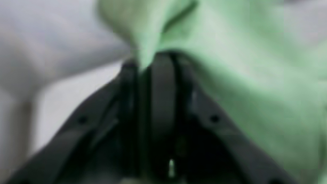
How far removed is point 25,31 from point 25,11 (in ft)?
0.15

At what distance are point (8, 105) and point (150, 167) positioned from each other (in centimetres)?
68.6

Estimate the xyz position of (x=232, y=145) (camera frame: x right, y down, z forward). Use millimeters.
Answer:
(18, 14, 75)

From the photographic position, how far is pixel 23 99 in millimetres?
717

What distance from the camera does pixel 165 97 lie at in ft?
0.33

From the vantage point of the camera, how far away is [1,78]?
2.141 feet

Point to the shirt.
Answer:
(232,56)

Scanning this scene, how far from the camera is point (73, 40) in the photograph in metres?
0.59

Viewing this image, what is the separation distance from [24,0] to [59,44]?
0.370 ft

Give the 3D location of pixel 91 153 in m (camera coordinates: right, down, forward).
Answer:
(-0.020, 0.017, 0.078)

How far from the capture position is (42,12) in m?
0.53

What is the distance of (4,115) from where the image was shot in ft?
2.17

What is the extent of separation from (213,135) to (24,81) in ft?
2.24

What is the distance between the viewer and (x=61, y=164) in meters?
0.07

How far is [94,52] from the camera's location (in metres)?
0.62
